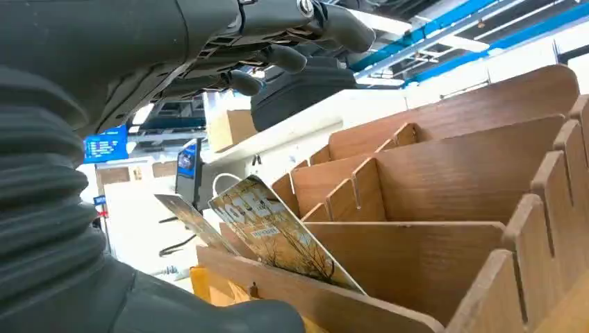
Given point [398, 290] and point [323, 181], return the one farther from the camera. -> Point [323, 181]
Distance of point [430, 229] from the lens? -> 10.0 centimetres
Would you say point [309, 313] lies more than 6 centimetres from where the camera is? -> Yes
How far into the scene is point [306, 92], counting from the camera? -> 68.3 centimetres
